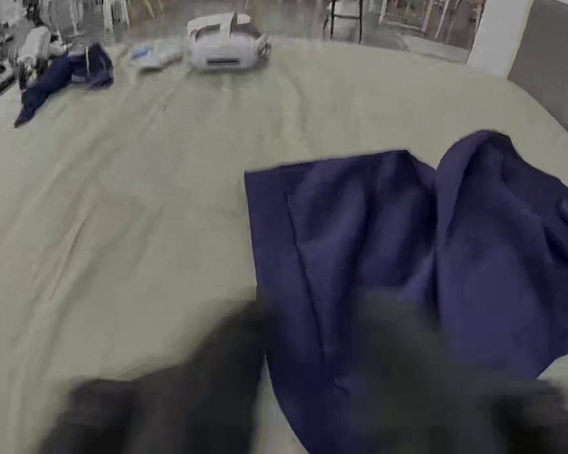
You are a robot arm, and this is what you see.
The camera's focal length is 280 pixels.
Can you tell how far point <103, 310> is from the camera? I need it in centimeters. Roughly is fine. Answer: Maybe 26 cm.
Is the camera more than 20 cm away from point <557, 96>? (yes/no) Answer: yes
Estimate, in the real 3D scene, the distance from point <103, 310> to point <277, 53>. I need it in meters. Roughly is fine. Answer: About 0.77 m, straight-line.
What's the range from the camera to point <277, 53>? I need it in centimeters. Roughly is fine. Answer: Roughly 71 cm.
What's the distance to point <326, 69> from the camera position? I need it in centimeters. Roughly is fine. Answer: The camera is 64 cm from point <326, 69>.
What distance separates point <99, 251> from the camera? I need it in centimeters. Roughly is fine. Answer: I'd estimate 31 cm.
